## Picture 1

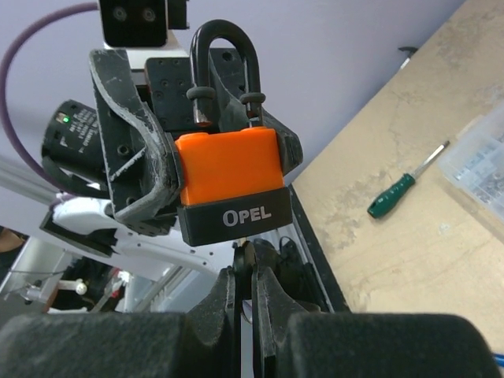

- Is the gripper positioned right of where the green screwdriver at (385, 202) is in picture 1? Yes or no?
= No.
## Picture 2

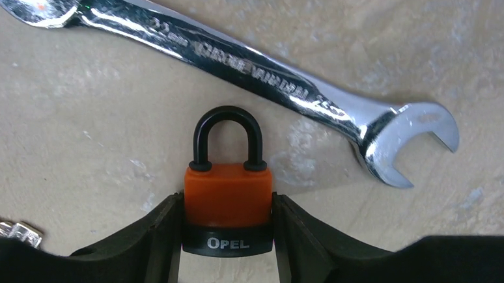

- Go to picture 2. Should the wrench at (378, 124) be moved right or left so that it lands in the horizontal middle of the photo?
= left
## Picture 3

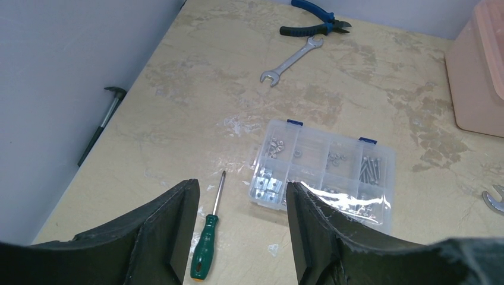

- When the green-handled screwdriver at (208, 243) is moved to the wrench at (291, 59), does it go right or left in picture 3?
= right
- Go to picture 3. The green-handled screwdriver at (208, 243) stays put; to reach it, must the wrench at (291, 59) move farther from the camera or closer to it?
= closer
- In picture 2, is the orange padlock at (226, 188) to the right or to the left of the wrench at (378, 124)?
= left
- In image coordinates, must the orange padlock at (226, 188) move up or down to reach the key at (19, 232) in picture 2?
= down
